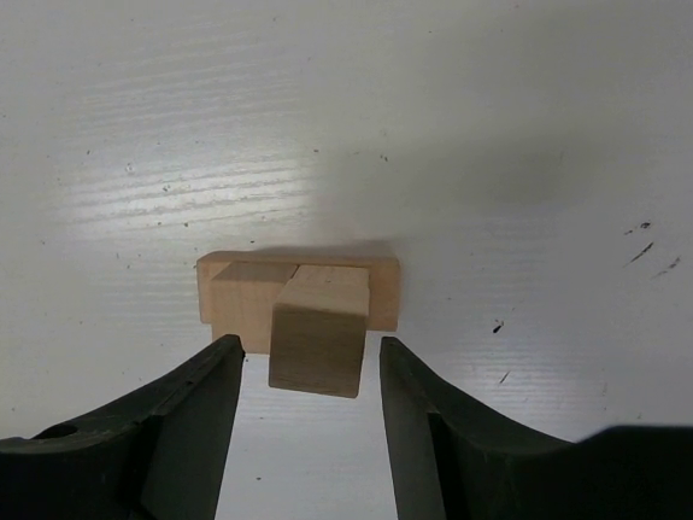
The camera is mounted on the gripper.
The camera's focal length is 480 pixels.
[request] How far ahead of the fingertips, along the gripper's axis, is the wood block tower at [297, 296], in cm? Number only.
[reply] 1.6
